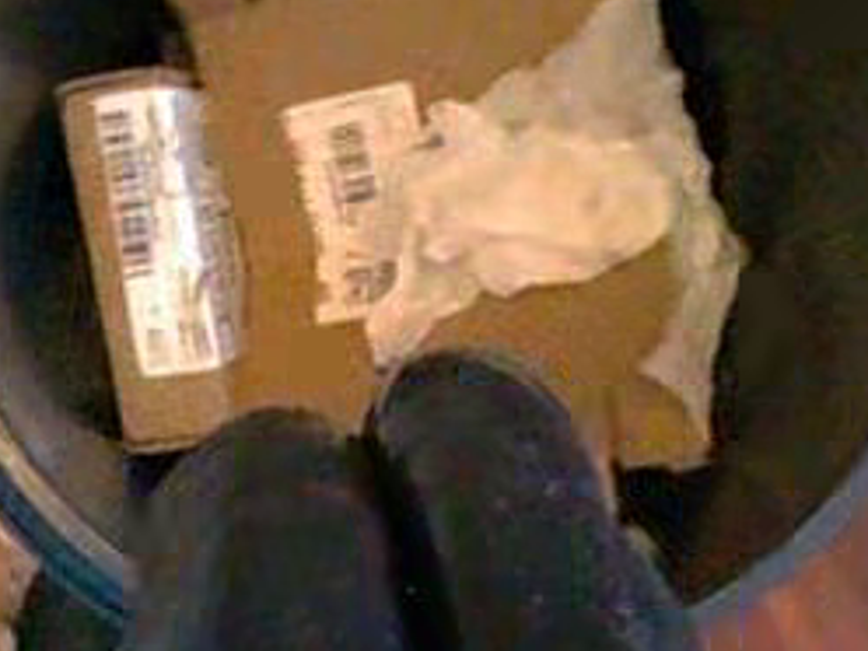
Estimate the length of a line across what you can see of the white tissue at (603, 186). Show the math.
Real size ≈ 9.9 cm
Edges: (412, 151), (715, 208)
Size in pixels = sqrt((715 - 412)^2 + (208 - 151)^2) = 308 px
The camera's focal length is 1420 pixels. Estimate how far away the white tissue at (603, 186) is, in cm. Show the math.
Distance from the camera = focal length * real size / size in pixels = 1420 * 9.9 / 308 = 45.6 cm
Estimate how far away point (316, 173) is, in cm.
45.8
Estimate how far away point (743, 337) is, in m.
0.456
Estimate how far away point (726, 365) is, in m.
0.461
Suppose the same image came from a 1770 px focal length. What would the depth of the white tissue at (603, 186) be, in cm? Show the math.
Distance from the camera = focal length * real size / size in pixels = 1770 * 9.9 / 308 = 56.9 cm
